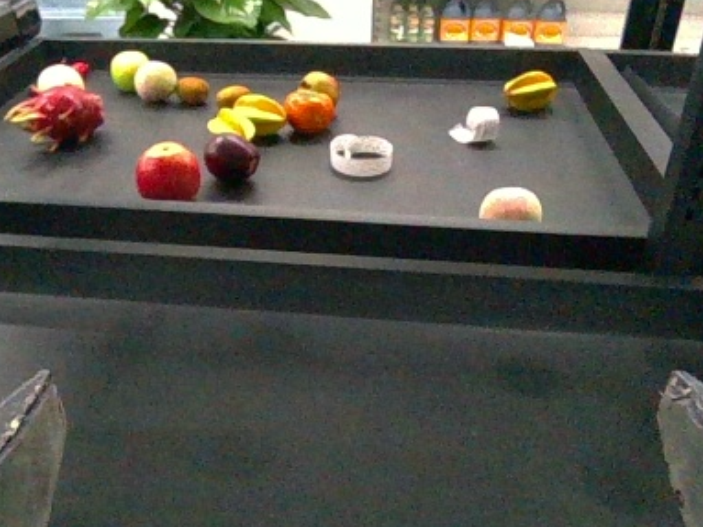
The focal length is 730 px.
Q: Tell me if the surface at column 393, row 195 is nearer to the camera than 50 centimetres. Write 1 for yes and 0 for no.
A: 0
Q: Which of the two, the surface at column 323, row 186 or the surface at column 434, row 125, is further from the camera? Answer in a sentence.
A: The surface at column 434, row 125 is more distant.
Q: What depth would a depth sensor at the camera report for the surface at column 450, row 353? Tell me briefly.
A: About 79.6 centimetres.
